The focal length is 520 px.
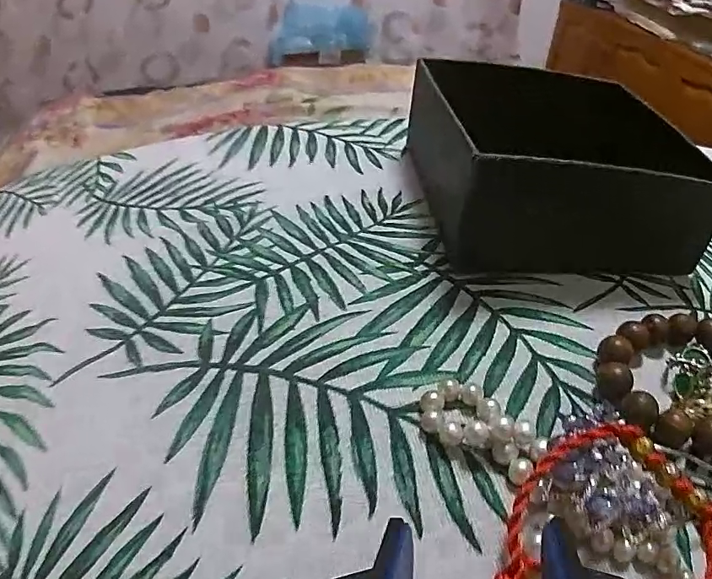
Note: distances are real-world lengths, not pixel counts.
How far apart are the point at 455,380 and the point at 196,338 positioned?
96mm

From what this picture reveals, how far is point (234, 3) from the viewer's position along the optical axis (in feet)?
5.736

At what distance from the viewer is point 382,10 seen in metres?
1.867

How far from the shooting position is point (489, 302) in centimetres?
20.3

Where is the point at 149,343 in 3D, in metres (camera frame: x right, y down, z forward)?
(-0.079, 0.017, 0.187)

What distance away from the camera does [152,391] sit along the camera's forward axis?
0.557ft

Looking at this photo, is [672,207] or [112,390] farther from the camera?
[672,207]

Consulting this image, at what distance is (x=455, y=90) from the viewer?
0.278 metres

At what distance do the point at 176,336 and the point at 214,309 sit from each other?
0.019 metres

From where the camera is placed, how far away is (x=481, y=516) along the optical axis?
13.4 cm

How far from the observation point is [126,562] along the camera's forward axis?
124 mm

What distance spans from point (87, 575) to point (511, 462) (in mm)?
133

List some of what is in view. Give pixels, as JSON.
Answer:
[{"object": "red cord", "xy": [708, 548]}]

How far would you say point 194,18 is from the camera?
1.740m

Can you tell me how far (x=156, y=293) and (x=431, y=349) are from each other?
116 mm

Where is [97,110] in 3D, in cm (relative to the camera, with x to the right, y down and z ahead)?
(-68.7, -49.0, 118.1)

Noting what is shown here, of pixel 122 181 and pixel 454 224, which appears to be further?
pixel 122 181

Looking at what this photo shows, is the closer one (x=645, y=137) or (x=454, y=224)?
(x=454, y=224)
